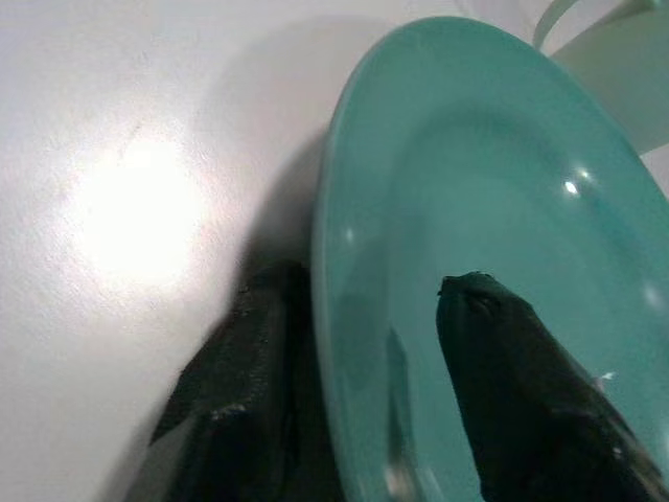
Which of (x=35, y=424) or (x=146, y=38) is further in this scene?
(x=146, y=38)

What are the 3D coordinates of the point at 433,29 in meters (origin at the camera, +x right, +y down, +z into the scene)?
(0.029, -0.067, 0.127)

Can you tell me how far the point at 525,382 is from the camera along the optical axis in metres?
0.066

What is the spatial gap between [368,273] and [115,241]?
5.2cm

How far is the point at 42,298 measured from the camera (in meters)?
0.077

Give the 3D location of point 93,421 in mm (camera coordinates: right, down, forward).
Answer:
(-44, 31, 76)

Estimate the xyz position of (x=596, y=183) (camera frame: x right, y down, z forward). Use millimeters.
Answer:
(115, -31, 189)

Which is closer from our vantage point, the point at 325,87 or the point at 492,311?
the point at 492,311

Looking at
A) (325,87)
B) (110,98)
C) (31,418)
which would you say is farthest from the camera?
(325,87)

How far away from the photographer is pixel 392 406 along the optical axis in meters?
0.093

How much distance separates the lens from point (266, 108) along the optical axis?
4.67 inches

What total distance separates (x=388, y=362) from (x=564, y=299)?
10.7cm

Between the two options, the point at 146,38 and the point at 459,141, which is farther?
the point at 459,141

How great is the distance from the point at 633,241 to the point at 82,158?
8.43 inches

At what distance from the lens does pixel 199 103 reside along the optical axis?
0.107 m

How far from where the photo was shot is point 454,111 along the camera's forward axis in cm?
14.2

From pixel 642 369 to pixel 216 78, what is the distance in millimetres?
196

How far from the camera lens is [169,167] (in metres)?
0.097

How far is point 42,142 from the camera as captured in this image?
0.084 metres

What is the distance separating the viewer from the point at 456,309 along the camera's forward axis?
0.087 metres

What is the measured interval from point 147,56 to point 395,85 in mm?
62

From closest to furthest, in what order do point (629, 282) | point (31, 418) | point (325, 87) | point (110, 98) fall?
point (31, 418) < point (110, 98) < point (325, 87) < point (629, 282)

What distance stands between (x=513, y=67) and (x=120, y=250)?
0.485ft
